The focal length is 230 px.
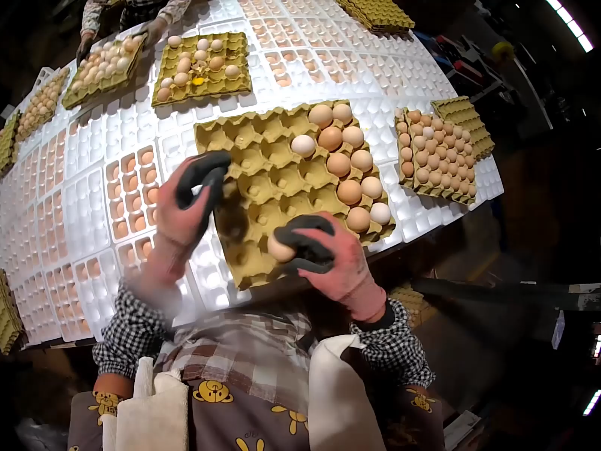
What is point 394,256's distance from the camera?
4.761 feet

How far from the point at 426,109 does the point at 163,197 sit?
938 mm

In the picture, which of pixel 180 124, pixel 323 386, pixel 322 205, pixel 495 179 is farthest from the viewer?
pixel 495 179

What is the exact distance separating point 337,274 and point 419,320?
158.7 centimetres

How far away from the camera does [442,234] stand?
1512 mm

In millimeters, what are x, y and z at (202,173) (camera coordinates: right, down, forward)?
(-108, -58, 234)

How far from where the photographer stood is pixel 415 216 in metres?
0.645

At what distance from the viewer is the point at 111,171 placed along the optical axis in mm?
475

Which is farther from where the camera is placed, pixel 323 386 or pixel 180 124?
pixel 180 124

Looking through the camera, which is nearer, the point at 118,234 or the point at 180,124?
the point at 118,234

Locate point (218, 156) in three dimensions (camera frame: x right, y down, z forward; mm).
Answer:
(-94, -80, 246)

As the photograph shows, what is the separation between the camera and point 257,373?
0.212 metres

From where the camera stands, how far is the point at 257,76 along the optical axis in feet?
1.955

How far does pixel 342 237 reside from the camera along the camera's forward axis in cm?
27.2

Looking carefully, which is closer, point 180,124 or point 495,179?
point 180,124

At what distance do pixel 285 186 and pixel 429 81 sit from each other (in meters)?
0.930

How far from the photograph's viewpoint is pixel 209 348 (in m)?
0.238

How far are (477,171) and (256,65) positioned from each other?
0.960 metres

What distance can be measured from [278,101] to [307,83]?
128mm

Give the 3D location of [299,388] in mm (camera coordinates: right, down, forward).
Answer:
(1, 173, 201)

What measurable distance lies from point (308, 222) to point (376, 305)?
0.140 meters

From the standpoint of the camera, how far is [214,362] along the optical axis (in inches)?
8.14

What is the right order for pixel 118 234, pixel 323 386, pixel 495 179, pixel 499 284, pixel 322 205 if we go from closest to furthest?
pixel 323 386 < pixel 322 205 < pixel 118 234 < pixel 495 179 < pixel 499 284
